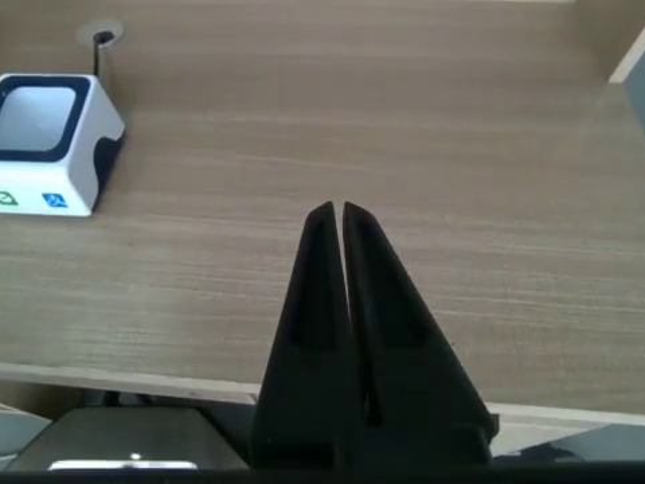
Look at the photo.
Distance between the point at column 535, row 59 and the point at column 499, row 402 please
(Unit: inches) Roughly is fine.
14
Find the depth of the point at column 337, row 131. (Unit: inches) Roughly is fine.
15
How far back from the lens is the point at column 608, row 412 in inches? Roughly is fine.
11
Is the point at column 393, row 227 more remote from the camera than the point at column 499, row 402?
yep
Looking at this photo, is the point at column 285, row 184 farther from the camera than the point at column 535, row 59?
nope
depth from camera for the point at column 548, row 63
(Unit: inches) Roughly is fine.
18
